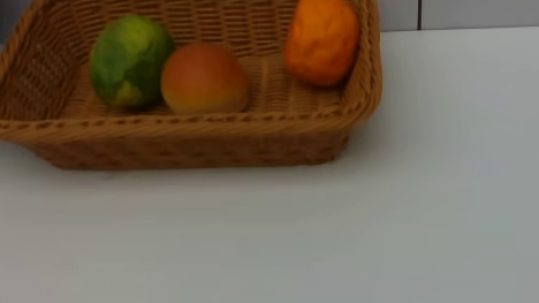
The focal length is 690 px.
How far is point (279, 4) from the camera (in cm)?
61.1
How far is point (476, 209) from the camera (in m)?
0.51
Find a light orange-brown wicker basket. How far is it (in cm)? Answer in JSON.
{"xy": [294, 123], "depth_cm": 48.1}
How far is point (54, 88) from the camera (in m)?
0.59
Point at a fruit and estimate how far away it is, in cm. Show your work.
Position in the image: (325, 28)
Edges: (289, 30), (356, 47)
Apparent size = √((356 - 289)² + (47 - 30)²) = 69 px
Actual size ≈ 5.5 cm
Distance = focal length · actual size / apparent size = 690 · 5.5 / 69 = 55.0 cm
